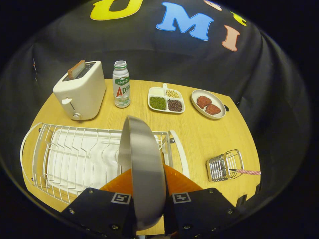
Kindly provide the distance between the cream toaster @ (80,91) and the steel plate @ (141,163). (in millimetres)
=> 273 mm.
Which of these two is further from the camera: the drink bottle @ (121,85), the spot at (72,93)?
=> The drink bottle @ (121,85).
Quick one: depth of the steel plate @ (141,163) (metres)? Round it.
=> 0.08 m.
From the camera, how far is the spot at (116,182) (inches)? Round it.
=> 3 in.
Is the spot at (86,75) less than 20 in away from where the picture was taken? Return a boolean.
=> True
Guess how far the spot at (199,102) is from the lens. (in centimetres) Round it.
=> 49 cm.
